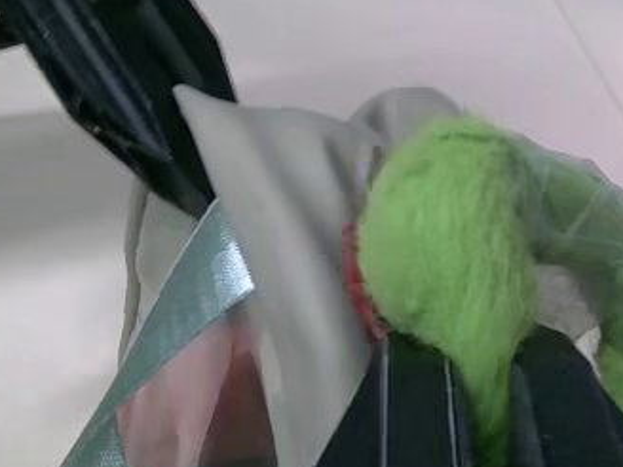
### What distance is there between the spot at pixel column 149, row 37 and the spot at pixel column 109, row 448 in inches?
3.4 inches

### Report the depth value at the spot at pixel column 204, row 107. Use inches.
5.4 inches

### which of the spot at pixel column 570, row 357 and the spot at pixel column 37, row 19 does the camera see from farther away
the spot at pixel column 37, row 19

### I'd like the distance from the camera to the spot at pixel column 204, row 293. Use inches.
5.0 inches

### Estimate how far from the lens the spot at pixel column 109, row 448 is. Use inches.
6.5 inches

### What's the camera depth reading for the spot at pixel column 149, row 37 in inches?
6.3 inches

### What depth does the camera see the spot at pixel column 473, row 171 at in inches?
3.2 inches

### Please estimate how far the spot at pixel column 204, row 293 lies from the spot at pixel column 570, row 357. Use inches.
2.6 inches

